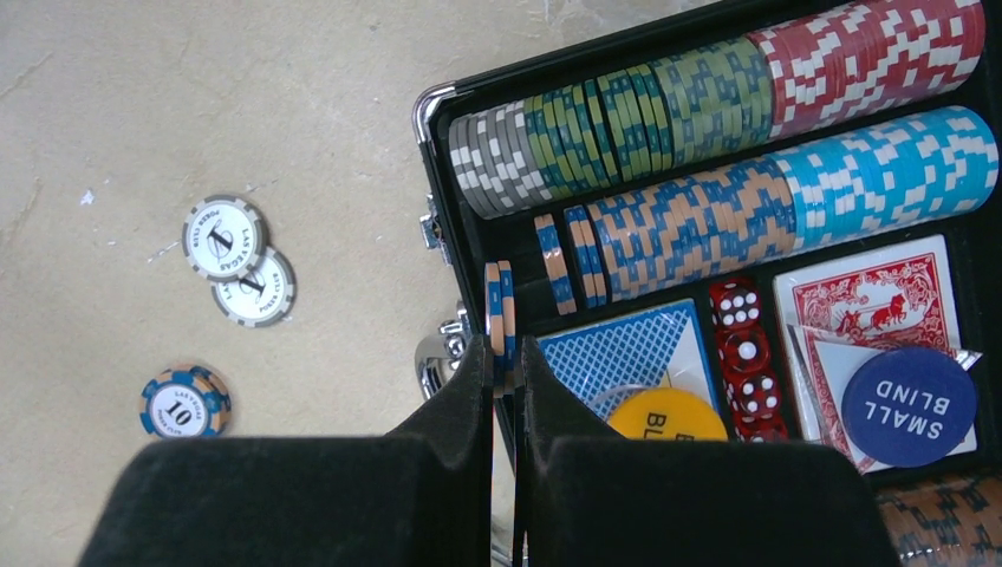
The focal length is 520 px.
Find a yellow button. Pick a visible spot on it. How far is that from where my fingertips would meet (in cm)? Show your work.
Where the fingertips would meet: at (504, 344), depth ≈ 15.0 cm
Yellow button: at (665, 414), depth ≈ 19.7 cm
Ahead = object depth - fingertip depth = 19.7 - 15.0 = 4.7 cm
Right of the fingertips ≈ 6.1 cm
Down from the fingertips ≈ 3.2 cm
Distance = sqrt(ahead^2 + right^2 + down^2) = sqrt(4.7^2 + 6.1^2 + 3.2^2) = 8.3 cm
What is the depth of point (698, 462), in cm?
3.3
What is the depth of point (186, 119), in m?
0.23
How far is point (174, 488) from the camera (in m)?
0.03
